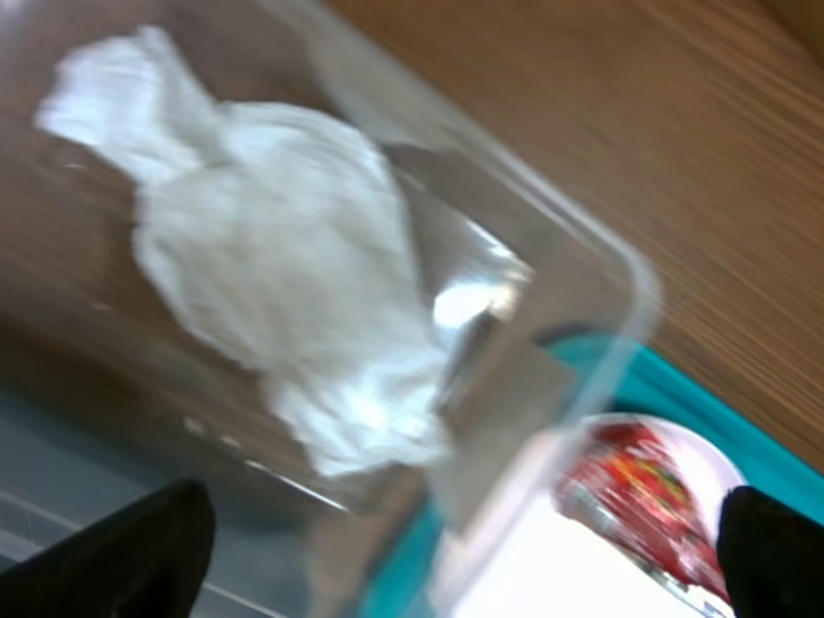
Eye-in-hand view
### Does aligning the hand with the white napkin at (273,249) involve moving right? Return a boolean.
False

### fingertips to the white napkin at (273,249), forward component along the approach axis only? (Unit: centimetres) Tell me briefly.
Roughly 14.7 cm ahead of the tips.

